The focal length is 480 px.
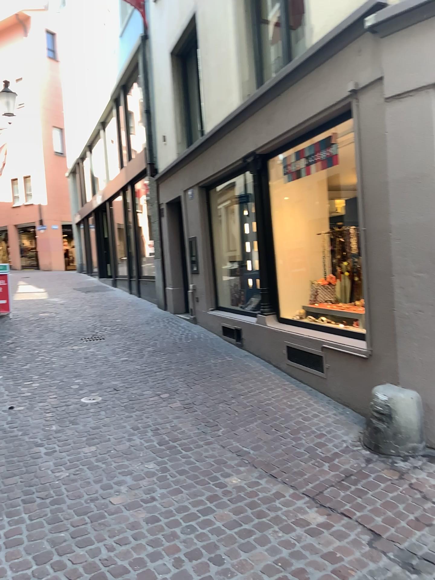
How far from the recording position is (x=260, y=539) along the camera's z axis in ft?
8.71

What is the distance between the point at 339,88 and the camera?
4.10m

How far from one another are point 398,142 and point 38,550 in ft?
11.5

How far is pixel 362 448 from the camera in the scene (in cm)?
365

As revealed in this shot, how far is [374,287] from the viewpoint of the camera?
3963 mm

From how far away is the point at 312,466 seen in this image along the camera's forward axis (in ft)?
11.3

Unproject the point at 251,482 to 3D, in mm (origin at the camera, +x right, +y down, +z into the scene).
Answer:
(224, 1316, 3268)

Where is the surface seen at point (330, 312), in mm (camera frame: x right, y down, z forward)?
(1134, 246, 4867)

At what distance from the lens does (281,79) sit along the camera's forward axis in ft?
15.8

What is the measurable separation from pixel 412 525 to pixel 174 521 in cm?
137

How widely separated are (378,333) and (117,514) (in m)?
2.41

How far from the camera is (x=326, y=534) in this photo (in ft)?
8.83

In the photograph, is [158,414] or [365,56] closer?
[365,56]

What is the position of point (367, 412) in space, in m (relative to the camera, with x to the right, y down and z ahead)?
(1.22, 1.02, 3.97)

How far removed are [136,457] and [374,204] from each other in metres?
2.70

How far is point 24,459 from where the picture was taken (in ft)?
11.9

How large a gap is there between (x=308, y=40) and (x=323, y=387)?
3.34 metres

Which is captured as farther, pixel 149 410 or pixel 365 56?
pixel 149 410

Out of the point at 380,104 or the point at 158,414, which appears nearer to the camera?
the point at 380,104

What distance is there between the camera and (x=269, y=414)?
14.5 feet

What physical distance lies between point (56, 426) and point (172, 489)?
1.56m
